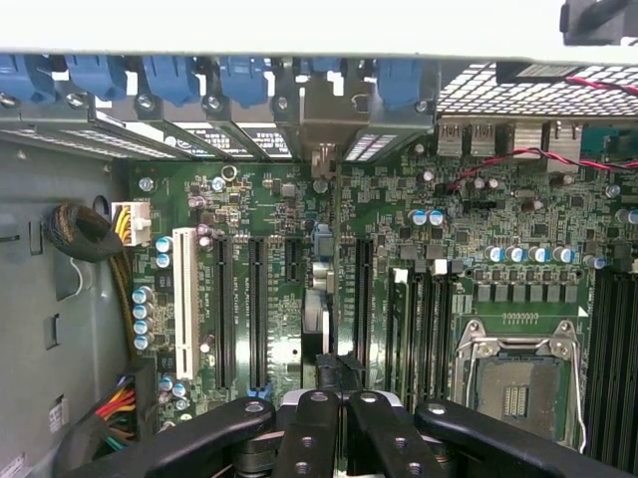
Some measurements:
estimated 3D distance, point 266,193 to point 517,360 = 0.180 meters
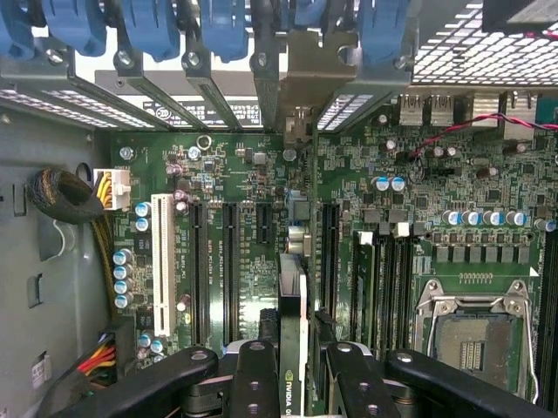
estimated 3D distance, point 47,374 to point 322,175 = 0.179 meters
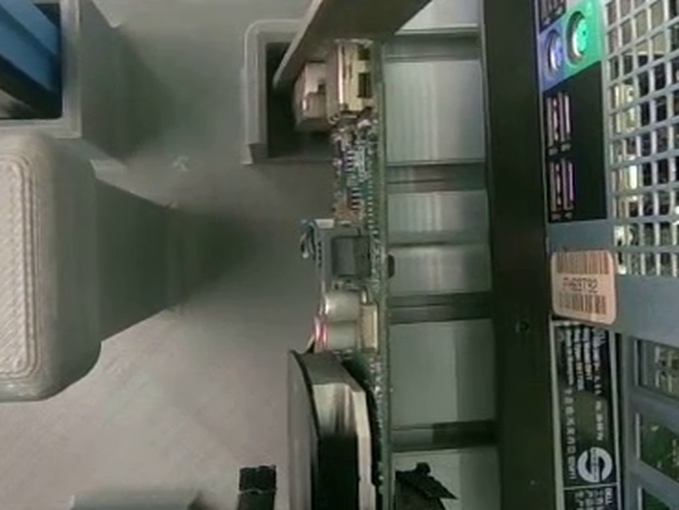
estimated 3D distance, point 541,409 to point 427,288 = 0.048 meters
